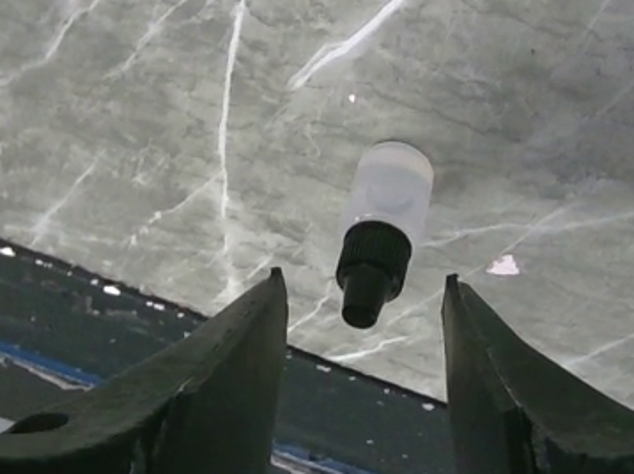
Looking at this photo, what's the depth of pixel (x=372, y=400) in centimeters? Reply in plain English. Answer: It's roughly 26.3 cm from the lens.
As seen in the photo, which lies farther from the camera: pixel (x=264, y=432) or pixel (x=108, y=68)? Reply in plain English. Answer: Looks like pixel (x=108, y=68).
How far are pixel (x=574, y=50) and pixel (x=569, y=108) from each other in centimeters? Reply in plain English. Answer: About 1.6 cm.
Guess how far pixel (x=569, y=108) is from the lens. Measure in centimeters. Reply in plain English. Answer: Estimated at 16.4 cm.
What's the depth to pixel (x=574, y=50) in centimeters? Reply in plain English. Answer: About 15.3 cm.
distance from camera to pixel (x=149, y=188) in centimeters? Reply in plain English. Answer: The camera is 21.7 cm from pixel (x=149, y=188).
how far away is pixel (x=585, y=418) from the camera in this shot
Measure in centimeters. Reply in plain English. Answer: The depth is 7.4 cm.
